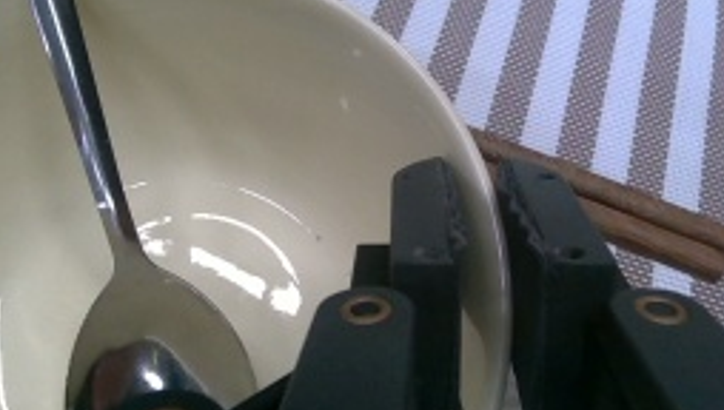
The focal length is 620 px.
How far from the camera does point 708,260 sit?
16.7cm

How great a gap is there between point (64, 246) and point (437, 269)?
9.8cm

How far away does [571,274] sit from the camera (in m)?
0.072

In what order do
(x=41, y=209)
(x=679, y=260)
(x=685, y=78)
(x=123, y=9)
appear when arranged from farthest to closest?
(x=685, y=78) > (x=679, y=260) > (x=41, y=209) > (x=123, y=9)

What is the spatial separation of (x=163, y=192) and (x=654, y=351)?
11.8cm

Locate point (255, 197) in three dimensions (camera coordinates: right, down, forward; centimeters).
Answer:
(-2.5, -0.2, 14.9)

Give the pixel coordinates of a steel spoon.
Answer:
(121, 328)

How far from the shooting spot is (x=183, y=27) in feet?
0.387

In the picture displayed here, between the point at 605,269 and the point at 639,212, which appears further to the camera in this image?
the point at 639,212

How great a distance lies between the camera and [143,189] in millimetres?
149

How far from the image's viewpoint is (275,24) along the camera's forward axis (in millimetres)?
114

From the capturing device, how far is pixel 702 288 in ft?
0.550

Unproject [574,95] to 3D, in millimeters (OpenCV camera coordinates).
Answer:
(68, -35, 191)

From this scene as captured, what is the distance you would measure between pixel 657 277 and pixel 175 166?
130 mm

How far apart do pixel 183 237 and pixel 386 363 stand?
97 millimetres

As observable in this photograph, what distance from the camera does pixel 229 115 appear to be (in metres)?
0.139

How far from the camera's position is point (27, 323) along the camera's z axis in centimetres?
13.2

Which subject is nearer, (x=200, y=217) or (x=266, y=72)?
(x=266, y=72)
